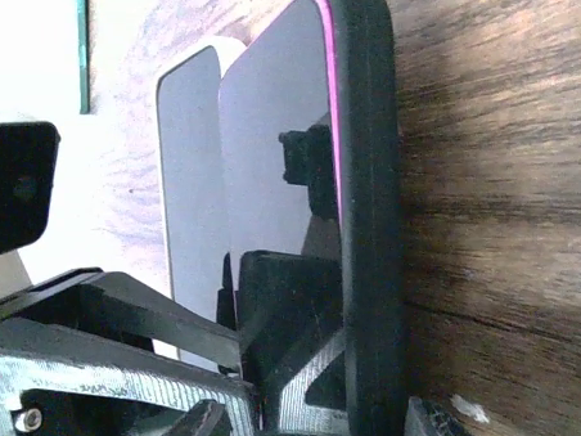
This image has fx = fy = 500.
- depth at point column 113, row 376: 13cm.
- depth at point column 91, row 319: 18cm.
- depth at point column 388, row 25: 9cm.
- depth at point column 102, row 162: 42cm.
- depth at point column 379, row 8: 8cm.
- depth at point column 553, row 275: 9cm.
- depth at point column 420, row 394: 11cm.
